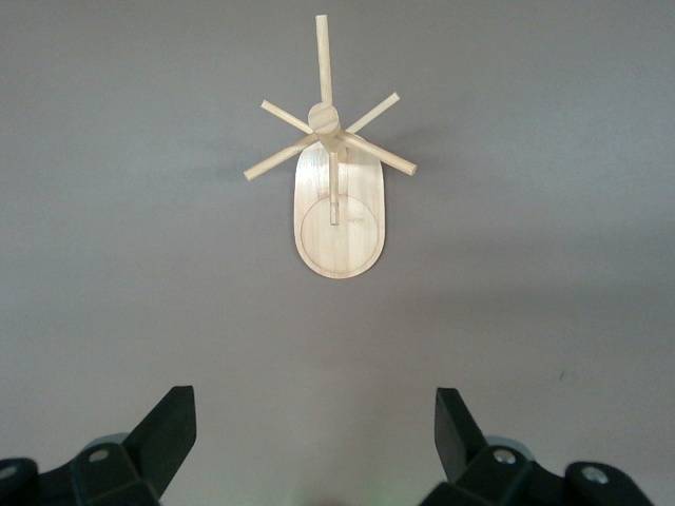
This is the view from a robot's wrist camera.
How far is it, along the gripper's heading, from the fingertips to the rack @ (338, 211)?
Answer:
11.7 inches
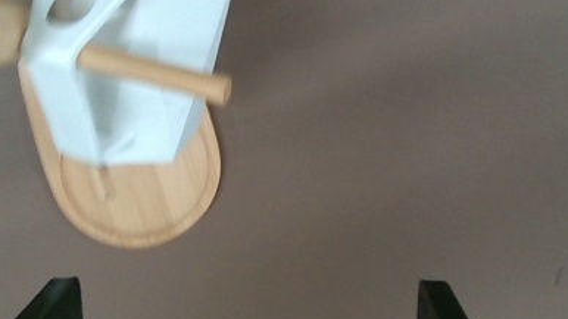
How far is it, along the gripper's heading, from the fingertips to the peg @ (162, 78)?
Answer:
1.4 inches
